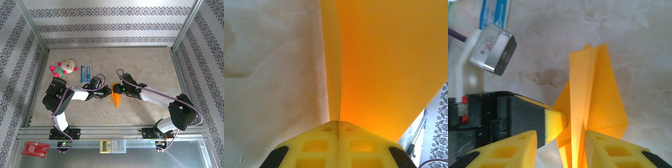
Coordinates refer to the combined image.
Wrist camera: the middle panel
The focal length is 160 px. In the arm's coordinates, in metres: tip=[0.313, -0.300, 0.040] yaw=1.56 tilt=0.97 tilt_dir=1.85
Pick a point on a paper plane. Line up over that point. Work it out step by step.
Paper plane: pixel (393, 53)
Where the gripper would land: (308, 117)
Gap right in the image: about 0.038 m
Gap up in the image: about 0.041 m
Image right, in the arm's axes = (cos(yaw), sin(yaw)) = (cos(1.56), sin(1.56)) = (0.011, 1.000)
Image up, in the arm's axes = (-sin(yaw), cos(yaw)) = (-1.000, 0.011)
Move = gap right * image right + gap up * image up = 0.038 * (0.011, 1.000) + 0.041 * (-1.000, 0.011) = (-0.041, 0.038) m
Target = tip + move = (0.313, -0.300) + (-0.041, 0.038) = (0.272, -0.262) m
Length of the move = sqrt((-0.041)^2 + 0.038^2) = 0.056 m
Already lined up (within 0.02 m)? 0.056 >= 0.02, so no
